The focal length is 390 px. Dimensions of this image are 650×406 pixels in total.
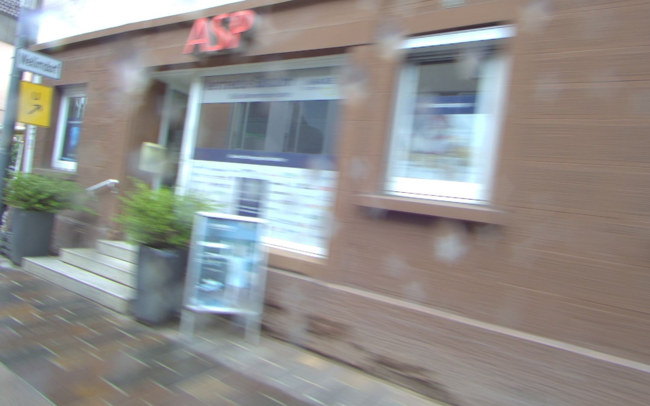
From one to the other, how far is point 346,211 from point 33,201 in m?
4.50

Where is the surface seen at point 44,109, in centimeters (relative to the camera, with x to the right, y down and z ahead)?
(-444, -142, 641)

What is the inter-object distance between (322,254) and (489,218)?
1759mm

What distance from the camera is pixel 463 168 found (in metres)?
3.33

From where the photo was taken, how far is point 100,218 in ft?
19.3

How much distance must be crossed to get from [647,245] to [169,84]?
614 cm

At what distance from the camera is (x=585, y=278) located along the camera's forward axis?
8.51 ft

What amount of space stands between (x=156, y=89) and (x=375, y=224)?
428cm

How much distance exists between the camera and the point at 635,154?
2527 mm

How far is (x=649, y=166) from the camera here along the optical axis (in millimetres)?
2462

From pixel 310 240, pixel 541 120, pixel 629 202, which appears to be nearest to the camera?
pixel 629 202

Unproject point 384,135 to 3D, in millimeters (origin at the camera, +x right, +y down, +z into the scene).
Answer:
(548, -600, 3571)

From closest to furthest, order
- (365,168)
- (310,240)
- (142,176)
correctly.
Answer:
(365,168) → (310,240) → (142,176)

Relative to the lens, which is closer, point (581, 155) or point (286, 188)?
point (581, 155)

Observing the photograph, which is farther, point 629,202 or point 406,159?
point 406,159

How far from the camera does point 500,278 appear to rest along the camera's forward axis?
2911mm

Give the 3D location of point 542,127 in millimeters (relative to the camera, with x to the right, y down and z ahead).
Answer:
(1622, -537, 2844)

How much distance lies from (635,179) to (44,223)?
7.22 meters

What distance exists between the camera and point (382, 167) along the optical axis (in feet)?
12.0

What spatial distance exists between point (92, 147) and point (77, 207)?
0.96 metres

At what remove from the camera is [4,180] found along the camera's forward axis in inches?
217

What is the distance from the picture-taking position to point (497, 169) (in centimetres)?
298
